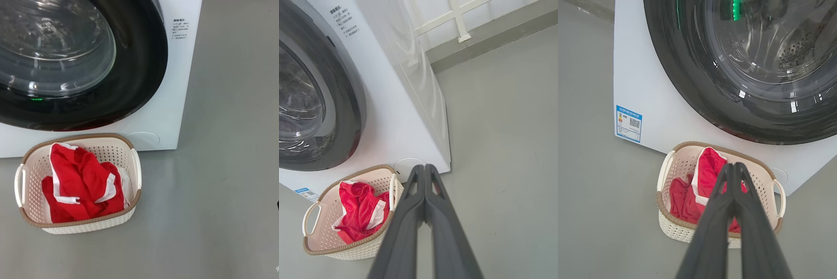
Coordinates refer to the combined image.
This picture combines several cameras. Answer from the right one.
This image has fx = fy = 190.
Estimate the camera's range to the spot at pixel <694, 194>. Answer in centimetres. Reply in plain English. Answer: The spot at pixel <694, 194> sits 42.9 cm from the camera.
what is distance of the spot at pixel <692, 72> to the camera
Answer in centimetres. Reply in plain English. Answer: The spot at pixel <692, 72> is at a depth of 41.5 cm.
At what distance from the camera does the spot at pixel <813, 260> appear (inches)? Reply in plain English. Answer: The z-distance from the camera to the spot at pixel <813, 260> is 19.0 in.
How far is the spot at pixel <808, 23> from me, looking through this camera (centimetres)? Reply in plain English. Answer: The spot at pixel <808, 23> lies at roughly 33.1 cm from the camera.
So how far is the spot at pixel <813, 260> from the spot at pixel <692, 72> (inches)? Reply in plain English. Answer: The estimated distance from the spot at pixel <692, 72> to the spot at pixel <813, 260> is 24.5 in.
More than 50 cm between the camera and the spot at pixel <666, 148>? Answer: Yes.
